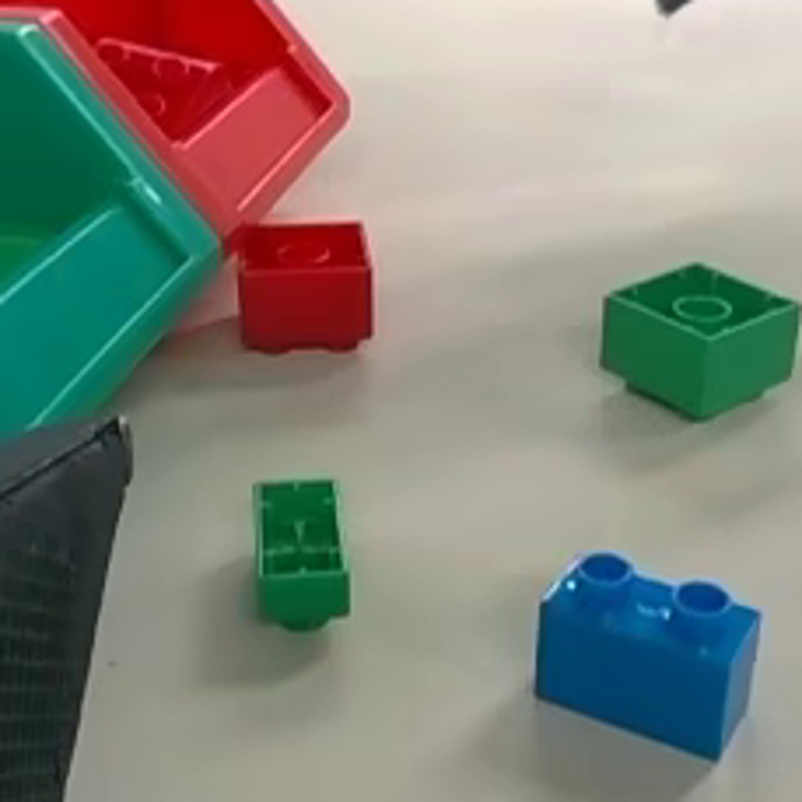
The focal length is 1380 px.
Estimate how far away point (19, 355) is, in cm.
24.9
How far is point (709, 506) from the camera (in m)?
0.285
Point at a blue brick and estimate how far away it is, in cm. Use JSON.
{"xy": [642, 653], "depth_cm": 21.8}
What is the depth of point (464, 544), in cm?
27.0
